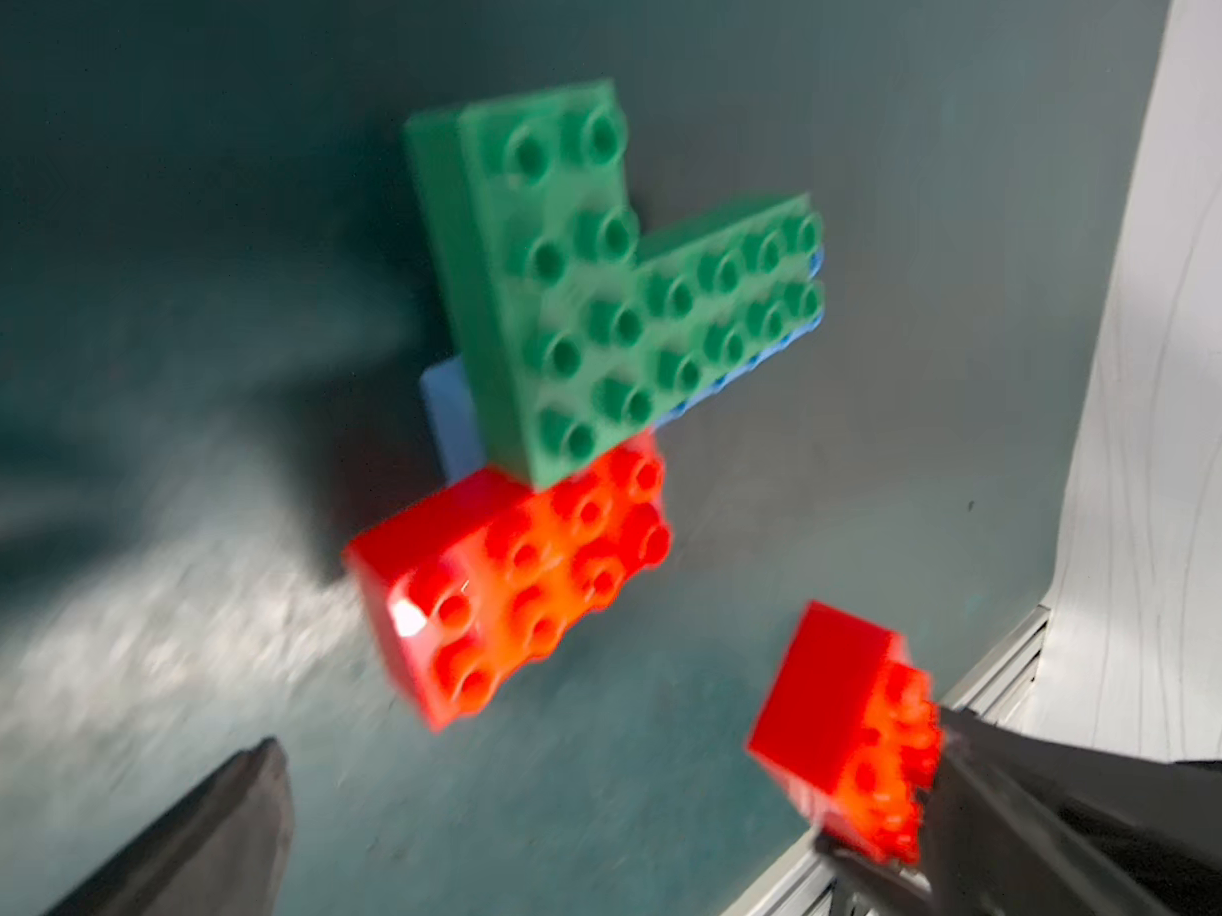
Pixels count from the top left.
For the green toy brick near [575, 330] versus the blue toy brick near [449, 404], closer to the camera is the green toy brick.
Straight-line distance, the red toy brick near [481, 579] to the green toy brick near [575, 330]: 0.04 metres.
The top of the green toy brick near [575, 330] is 0.04 metres above the table.
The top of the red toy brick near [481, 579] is 0.04 metres above the table.
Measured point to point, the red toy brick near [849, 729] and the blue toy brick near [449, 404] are 0.10 metres apart.
